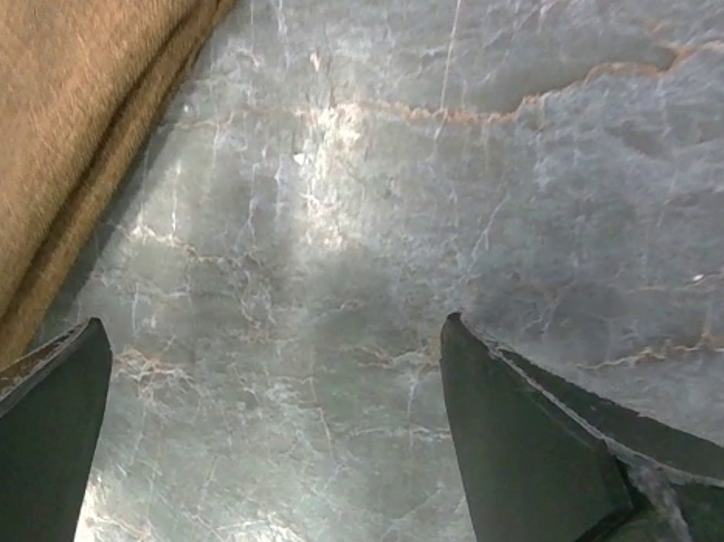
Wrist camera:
Of the spot at pixel (14,339) and the spot at pixel (148,39), nearest the camera position is the spot at pixel (148,39).
In this photo, of the spot at pixel (313,346) and the spot at pixel (512,76), the more distant one is the spot at pixel (313,346).
As far as I can tell, the spot at pixel (296,415) is 0.181 m from the camera.
